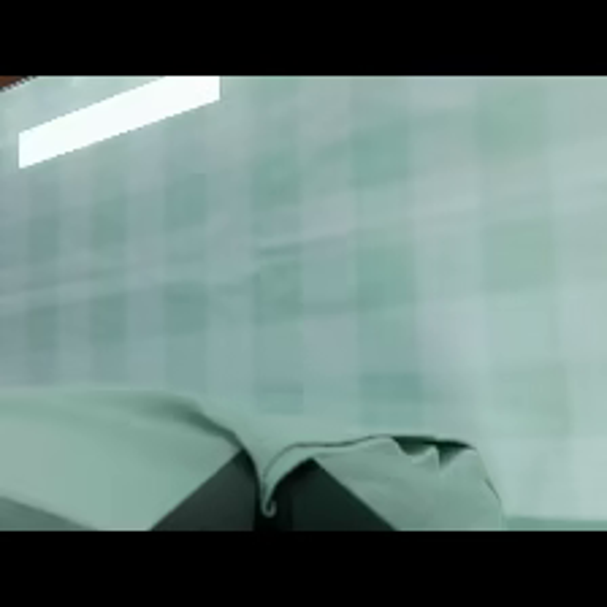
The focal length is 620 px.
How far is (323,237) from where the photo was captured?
0.422 meters

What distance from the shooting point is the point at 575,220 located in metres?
0.346

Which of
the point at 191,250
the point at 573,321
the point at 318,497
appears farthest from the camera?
the point at 191,250

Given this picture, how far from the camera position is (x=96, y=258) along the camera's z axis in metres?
0.526

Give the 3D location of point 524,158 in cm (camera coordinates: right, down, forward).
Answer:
(15.1, -10.4, 36.2)

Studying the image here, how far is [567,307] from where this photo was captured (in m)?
0.343

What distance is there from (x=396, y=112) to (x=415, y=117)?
1.4 cm

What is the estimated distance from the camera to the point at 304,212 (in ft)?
1.416

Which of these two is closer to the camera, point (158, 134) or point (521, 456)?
point (521, 456)

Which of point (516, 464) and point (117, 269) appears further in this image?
point (117, 269)

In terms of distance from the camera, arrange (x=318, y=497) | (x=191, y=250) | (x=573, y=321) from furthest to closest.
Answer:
(x=191, y=250) → (x=573, y=321) → (x=318, y=497)

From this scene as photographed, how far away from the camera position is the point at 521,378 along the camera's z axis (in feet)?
1.148

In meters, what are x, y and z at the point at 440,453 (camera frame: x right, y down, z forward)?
(0.104, 0.069, 0.365)

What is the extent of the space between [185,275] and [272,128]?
0.126 m

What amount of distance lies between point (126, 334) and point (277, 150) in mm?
187

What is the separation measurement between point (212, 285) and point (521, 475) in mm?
245

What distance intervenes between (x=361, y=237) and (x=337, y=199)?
0.111ft

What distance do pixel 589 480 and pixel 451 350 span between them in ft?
0.326

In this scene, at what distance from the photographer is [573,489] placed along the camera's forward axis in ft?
1.080

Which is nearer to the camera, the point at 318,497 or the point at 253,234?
the point at 318,497

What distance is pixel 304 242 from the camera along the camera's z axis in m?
0.429

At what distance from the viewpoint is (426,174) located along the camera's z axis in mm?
391

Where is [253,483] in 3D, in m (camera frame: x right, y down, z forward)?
(-0.003, 0.037, 0.159)
